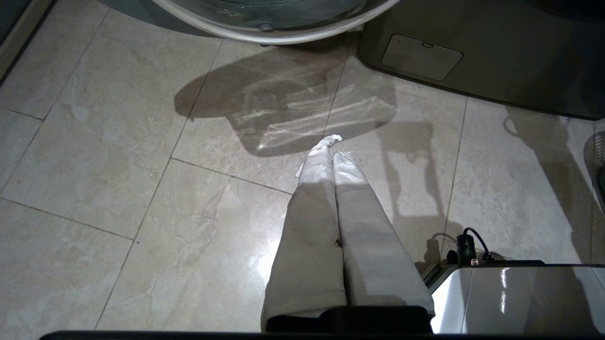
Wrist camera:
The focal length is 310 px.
| depth to the point at (276,217) | 704 mm |
| the point at (181,87) camera range | 784 mm |
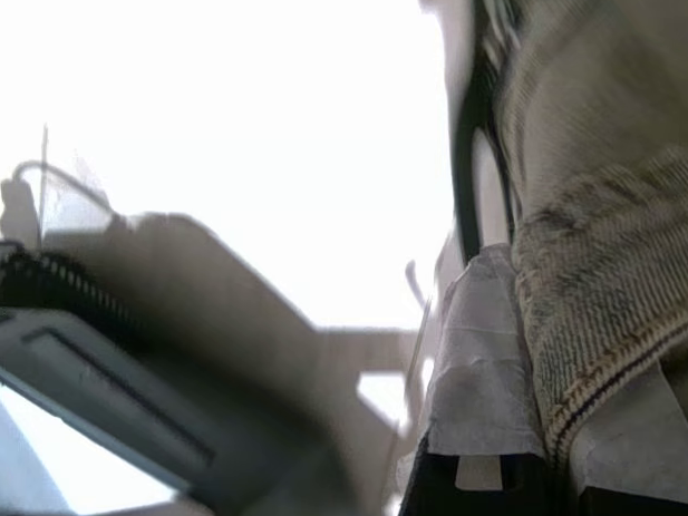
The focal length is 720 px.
| depth to the point at (213,351) | 649 mm |
| the point at (278,327) camera range | 629 mm |
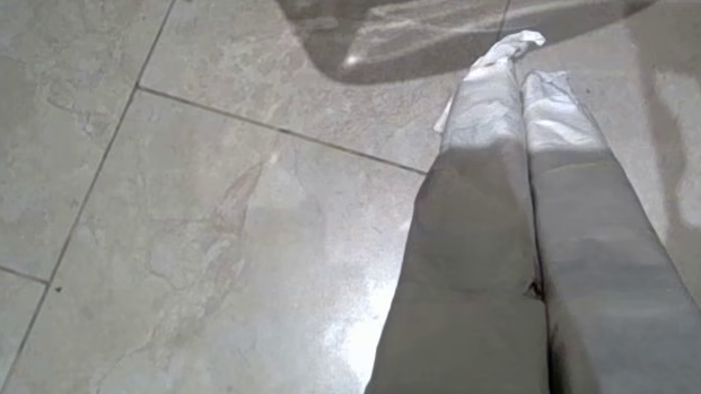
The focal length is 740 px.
| depth to the point at (330,351) | 700 mm |
| the point at (152,146) camera range | 752 mm |
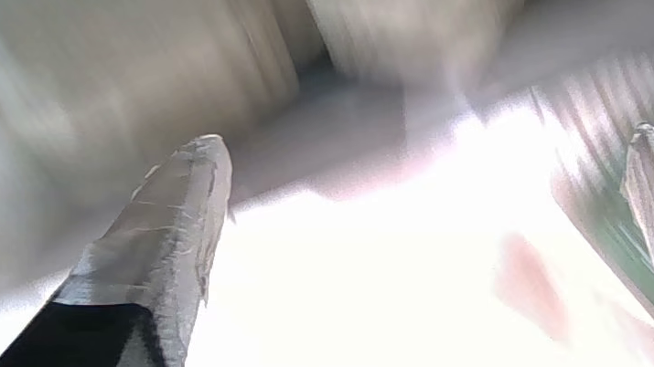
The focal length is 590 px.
| depth to the point at (310,361) | 590 mm |
| the point at (371,351) camera range | 592 mm |
